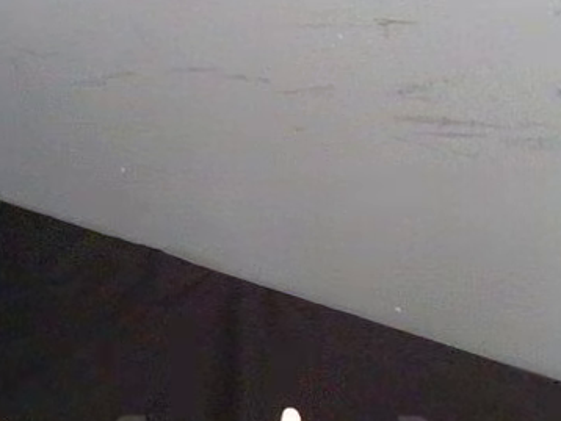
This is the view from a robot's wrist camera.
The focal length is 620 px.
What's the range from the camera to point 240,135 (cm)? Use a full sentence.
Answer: Point 240,135 lies at roughly 49.1 centimetres from the camera.
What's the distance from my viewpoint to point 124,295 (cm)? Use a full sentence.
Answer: The estimated depth of point 124,295 from the camera is 51.3 centimetres.
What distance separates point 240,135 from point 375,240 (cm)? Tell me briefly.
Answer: Straight-line distance, point 240,135 to point 375,240: 13.4 centimetres.
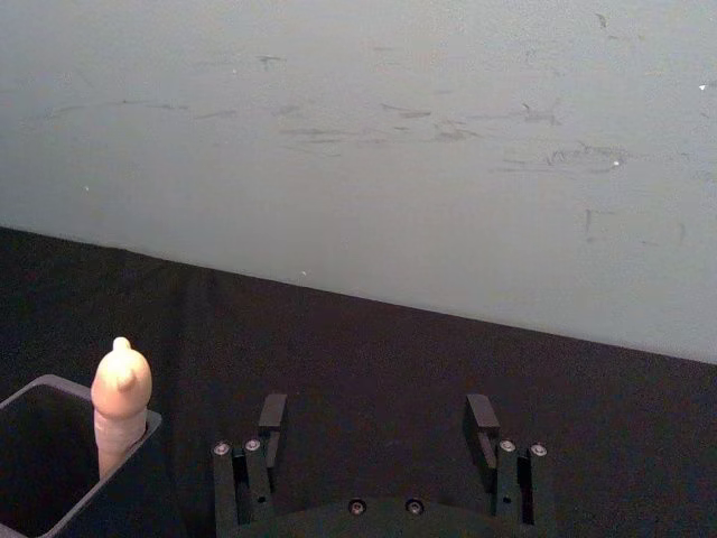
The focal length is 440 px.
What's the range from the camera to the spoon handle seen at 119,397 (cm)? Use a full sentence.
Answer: The spoon handle seen at 119,397 lies at roughly 13.4 centimetres from the camera.
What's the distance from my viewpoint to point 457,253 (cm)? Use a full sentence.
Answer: The estimated depth of point 457,253 from the camera is 38.8 centimetres.
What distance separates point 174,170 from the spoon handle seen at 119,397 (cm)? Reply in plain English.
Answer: Straight-line distance, point 174,170 to the spoon handle seen at 119,397: 37.4 centimetres.
